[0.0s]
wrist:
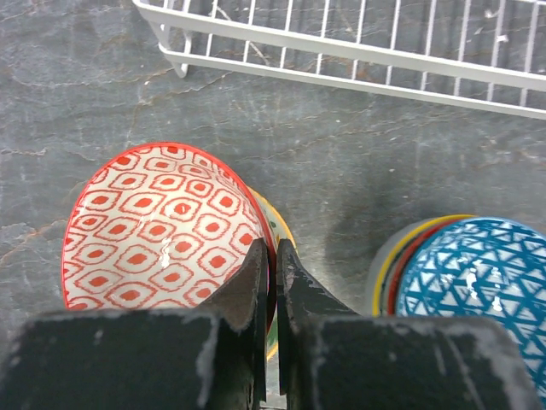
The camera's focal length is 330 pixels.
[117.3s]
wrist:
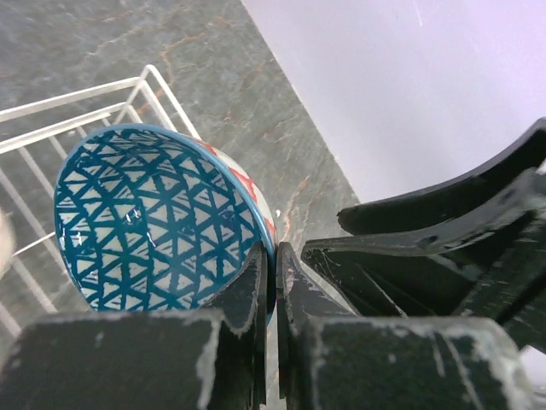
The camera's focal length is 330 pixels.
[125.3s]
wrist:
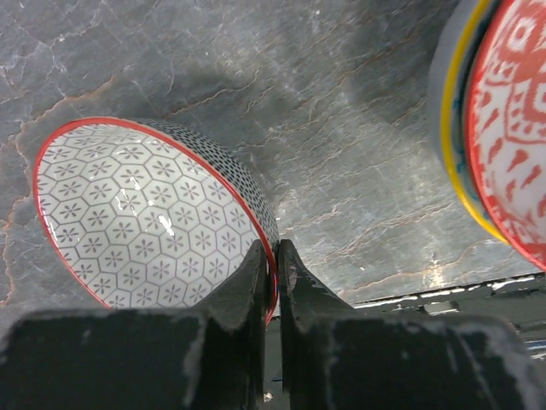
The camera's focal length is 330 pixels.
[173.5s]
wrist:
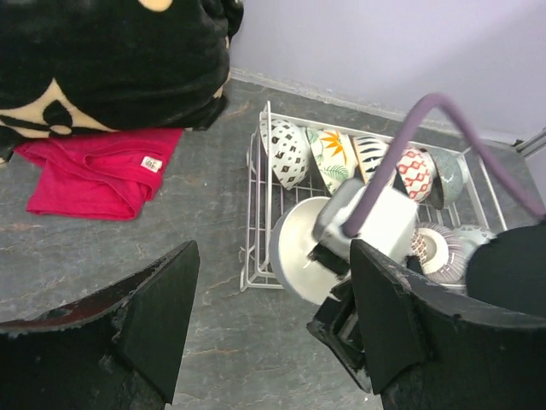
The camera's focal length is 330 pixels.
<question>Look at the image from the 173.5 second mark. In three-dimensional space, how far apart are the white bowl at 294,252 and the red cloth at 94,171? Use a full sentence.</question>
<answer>Going straight from the white bowl at 294,252 to the red cloth at 94,171 covers 331 mm.</answer>
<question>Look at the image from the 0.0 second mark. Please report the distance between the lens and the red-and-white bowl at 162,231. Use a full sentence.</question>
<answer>In camera coordinates, the red-and-white bowl at 162,231 has a depth of 174 mm.</answer>
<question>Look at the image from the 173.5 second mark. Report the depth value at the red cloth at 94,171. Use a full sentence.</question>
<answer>The estimated depth of the red cloth at 94,171 from the camera is 483 mm.</answer>
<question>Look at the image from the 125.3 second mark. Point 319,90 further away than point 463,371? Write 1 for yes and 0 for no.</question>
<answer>1</answer>
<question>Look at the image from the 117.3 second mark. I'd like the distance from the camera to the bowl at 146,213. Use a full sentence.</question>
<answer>The distance between the lens and the bowl at 146,213 is 185 mm.</answer>
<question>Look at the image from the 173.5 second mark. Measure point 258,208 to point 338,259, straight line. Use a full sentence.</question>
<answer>Between point 258,208 and point 338,259, the distance is 341 mm.</answer>
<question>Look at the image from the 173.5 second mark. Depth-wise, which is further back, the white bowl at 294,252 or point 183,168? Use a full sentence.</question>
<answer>Given the white bowl at 294,252 and point 183,168, the farther one from the lens is point 183,168.</answer>
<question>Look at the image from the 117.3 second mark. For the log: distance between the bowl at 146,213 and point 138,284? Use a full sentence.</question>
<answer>The segment joining the bowl at 146,213 and point 138,284 has a length of 39 mm.</answer>
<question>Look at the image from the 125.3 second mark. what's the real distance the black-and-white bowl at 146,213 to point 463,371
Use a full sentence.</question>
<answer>The direct distance between the black-and-white bowl at 146,213 and point 463,371 works out to 165 mm.</answer>
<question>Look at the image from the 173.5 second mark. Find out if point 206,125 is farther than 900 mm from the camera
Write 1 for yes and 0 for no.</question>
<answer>0</answer>
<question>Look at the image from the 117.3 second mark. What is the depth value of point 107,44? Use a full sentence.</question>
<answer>Point 107,44 lies at roughly 416 mm from the camera.</answer>
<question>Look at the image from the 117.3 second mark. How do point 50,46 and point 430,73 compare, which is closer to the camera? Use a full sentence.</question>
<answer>Of point 50,46 and point 430,73, the camera is closer to point 50,46.</answer>
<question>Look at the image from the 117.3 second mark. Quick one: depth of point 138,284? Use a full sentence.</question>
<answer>The camera's distance to point 138,284 comes out to 183 mm.</answer>
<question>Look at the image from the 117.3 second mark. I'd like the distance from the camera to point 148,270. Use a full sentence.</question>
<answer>The picture puts point 148,270 at a depth of 186 mm.</answer>
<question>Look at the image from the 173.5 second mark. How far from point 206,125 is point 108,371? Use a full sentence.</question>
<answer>Between point 108,371 and point 206,125, the distance is 569 mm.</answer>
